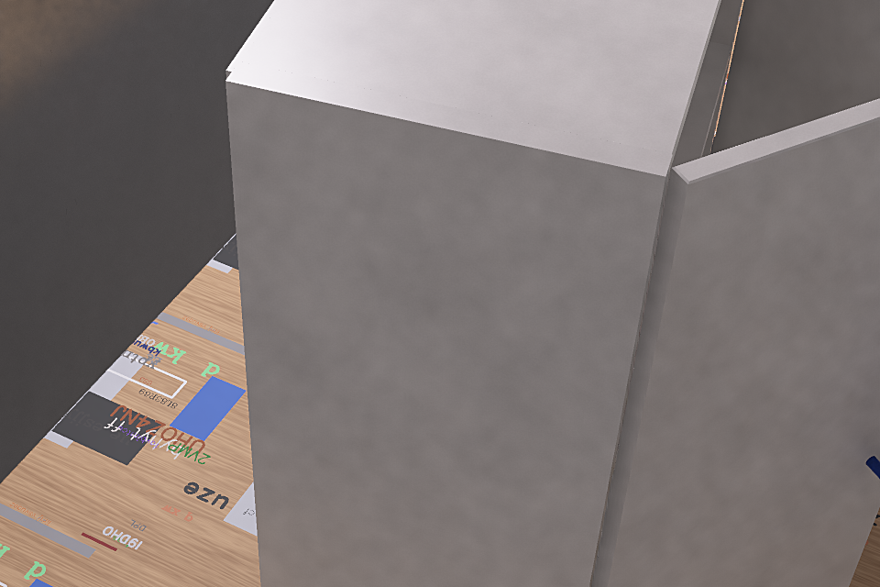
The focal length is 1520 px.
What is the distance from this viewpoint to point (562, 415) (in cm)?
85.7

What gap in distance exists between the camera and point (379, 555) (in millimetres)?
999

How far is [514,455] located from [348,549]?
0.560 feet

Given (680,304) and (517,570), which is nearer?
(680,304)

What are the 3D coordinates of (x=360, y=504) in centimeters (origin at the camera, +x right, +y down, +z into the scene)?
(-5.0, 13.4, 96.8)

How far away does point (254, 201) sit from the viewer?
2.673 feet

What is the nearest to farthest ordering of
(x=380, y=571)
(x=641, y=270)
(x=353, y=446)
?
(x=641, y=270)
(x=353, y=446)
(x=380, y=571)

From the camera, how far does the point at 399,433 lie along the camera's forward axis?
2.983ft

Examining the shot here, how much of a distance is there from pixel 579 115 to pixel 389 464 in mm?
280

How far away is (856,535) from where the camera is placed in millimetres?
1086

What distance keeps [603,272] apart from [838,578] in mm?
460

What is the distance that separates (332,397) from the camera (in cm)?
90.5

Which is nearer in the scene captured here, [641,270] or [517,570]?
[641,270]

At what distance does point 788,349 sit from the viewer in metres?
0.87

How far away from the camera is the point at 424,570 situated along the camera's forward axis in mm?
995

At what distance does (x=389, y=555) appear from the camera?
99.6 cm

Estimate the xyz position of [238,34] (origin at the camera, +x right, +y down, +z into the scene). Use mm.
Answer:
(-225, -290, 1706)

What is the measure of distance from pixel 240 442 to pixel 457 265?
48.6 cm

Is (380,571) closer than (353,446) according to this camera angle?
No

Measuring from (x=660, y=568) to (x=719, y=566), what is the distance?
61mm

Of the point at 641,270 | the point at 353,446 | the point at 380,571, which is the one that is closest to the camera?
the point at 641,270

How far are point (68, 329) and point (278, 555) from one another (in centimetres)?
64.5

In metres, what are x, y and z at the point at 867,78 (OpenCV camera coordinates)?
(0.309, -0.155, 1.101)
